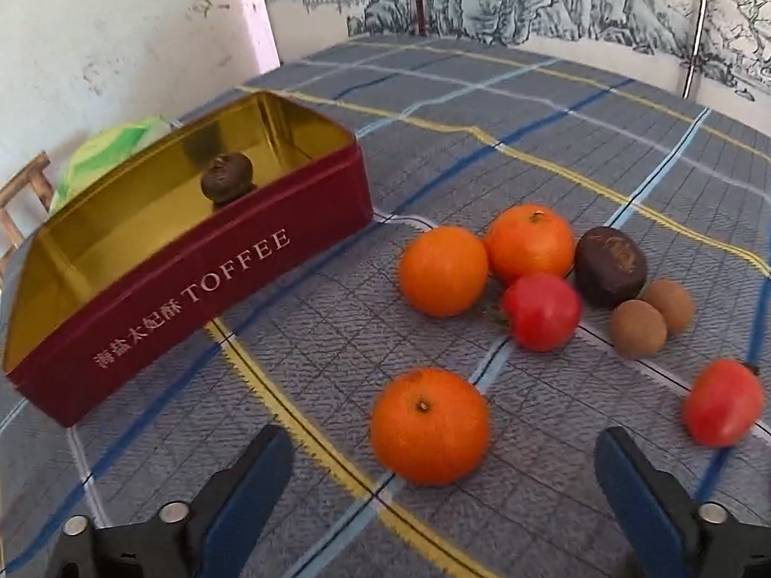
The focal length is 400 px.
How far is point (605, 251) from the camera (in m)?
0.163
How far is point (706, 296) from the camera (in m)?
0.172
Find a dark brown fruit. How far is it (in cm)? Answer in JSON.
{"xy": [610, 266], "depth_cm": 16.0}
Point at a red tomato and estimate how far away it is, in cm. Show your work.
Pixel: (542, 306)
Endpoints: (530, 274), (557, 347)
Apparent size = √((557 − 530)² + (347 − 274)²) = 78 px
True size ≈ 3.0 cm
Depth = focal length × true size ÷ apparent size = 400 × 3.0 ÷ 78 = 15.4 cm
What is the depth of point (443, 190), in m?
0.232
